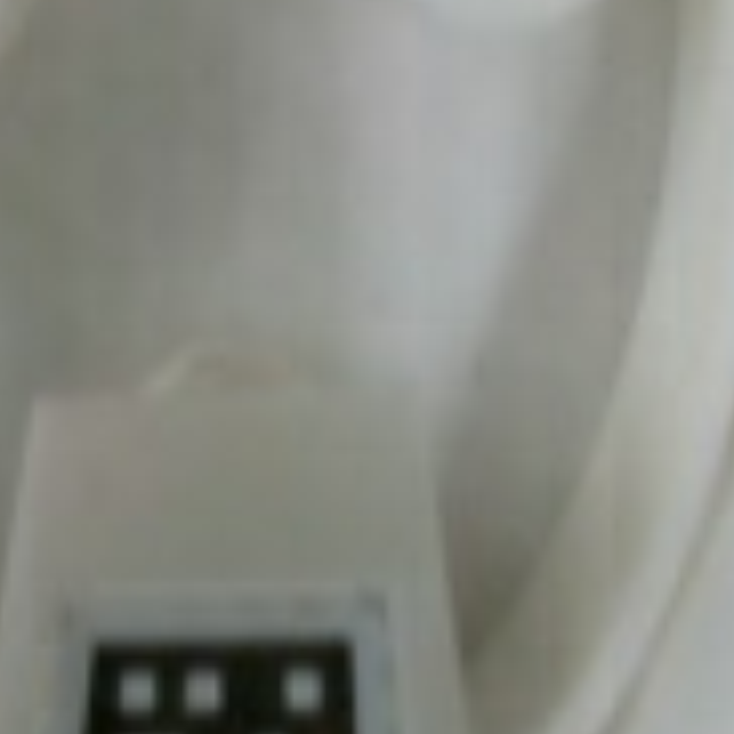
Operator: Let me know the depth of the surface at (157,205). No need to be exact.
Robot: 14 centimeters
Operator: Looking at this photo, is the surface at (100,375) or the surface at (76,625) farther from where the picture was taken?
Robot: The surface at (100,375)
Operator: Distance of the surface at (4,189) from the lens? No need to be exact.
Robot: 14 centimeters
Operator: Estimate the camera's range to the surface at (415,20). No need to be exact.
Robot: 14 centimeters
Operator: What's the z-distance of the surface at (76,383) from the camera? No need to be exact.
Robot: 14 centimeters
